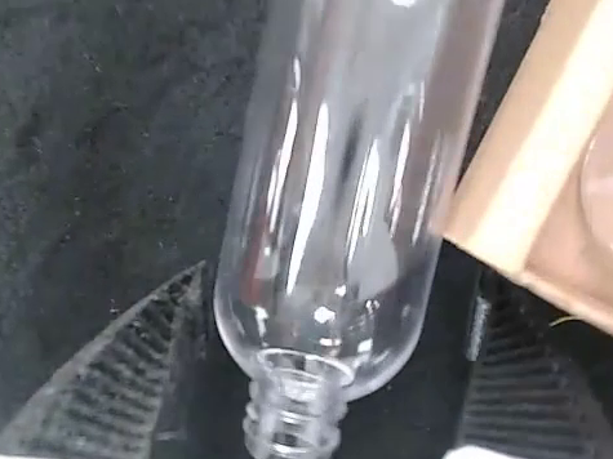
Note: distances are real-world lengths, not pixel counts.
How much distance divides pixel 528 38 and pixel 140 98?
0.09m

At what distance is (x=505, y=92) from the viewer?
0.434 feet

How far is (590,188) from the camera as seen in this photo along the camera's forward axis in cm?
12.8

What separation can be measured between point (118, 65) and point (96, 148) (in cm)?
2.1

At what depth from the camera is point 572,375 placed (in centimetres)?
9.8

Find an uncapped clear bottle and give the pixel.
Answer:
(356, 139)

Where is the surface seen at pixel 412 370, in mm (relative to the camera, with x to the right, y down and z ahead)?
(25, 33, 142)

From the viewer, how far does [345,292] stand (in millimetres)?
109

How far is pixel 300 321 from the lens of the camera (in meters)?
0.11

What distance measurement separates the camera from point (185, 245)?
0.14 metres

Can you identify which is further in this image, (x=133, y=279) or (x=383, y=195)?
(x=133, y=279)

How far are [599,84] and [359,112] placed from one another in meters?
0.04

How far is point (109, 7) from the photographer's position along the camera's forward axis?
139 mm

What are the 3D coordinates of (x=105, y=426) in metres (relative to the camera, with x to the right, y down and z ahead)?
(-0.030, 0.029, 0.086)

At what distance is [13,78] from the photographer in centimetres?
14.2

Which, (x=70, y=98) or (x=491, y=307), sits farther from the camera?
(x=70, y=98)

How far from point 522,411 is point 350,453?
0.06 m
